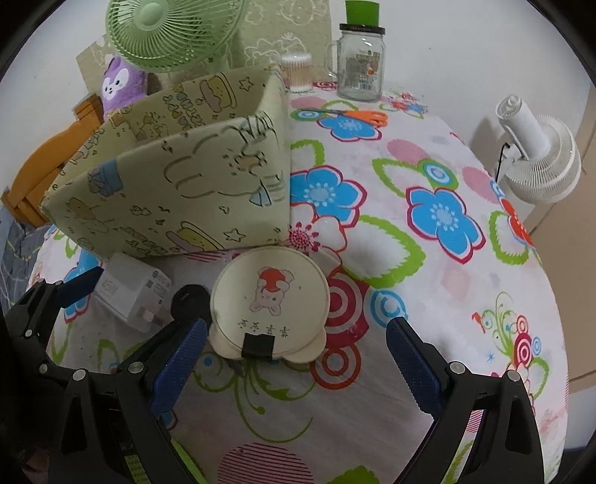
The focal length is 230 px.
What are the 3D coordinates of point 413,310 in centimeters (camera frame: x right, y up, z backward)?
(7.5, -3.6, -13.1)

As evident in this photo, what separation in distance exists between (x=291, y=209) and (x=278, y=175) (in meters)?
0.073

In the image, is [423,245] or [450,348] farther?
[423,245]

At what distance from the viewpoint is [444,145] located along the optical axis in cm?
23.2

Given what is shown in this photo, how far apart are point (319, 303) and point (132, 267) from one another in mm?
134

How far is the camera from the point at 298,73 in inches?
12.41

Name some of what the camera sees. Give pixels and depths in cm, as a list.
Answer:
- round case (270, 301): 13.3 cm
- black key fob (188, 299): 14.3 cm
- tablecloth (429, 282): 14.0 cm

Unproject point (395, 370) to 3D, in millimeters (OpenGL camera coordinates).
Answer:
(58, -68, -113)

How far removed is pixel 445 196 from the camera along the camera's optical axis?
7.16 inches

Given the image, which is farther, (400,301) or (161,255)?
(161,255)

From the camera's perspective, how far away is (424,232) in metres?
0.162

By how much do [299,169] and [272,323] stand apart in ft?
0.490

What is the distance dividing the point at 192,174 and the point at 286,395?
12.8 cm

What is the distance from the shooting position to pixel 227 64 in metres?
0.266

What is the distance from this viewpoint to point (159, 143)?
0.083 metres

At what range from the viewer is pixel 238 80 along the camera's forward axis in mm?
170

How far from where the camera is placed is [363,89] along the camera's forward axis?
0.933ft

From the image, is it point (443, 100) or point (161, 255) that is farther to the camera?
point (443, 100)
